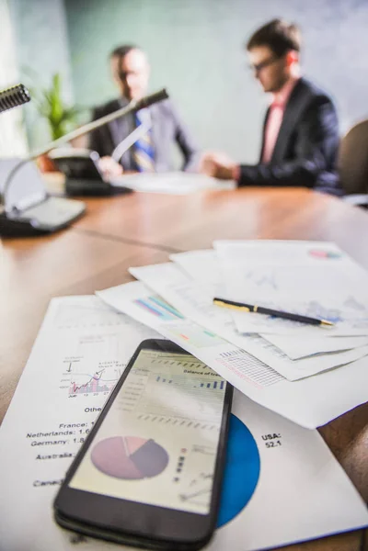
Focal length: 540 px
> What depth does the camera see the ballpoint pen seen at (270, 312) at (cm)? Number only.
55.4
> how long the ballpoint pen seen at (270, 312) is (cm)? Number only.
13.0
